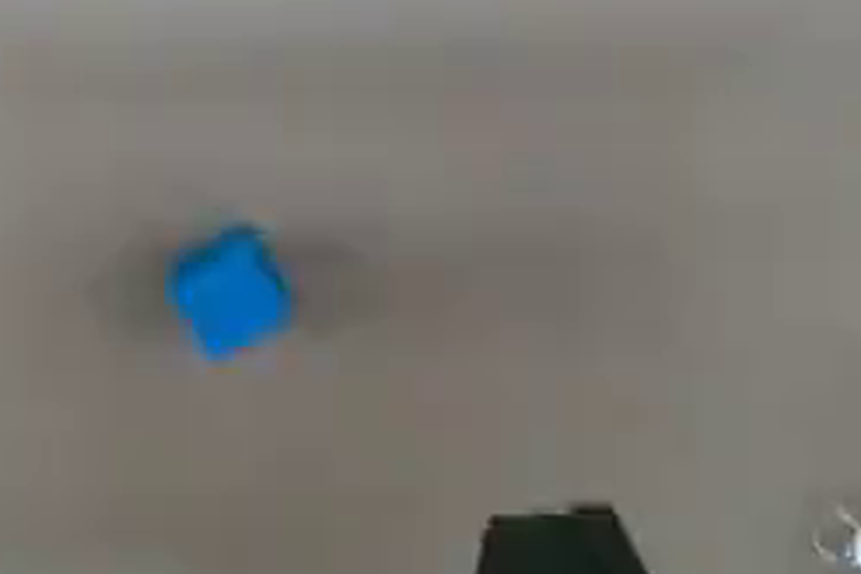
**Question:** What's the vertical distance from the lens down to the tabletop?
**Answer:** ~54.3 cm

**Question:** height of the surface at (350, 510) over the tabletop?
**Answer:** ~0.0 cm

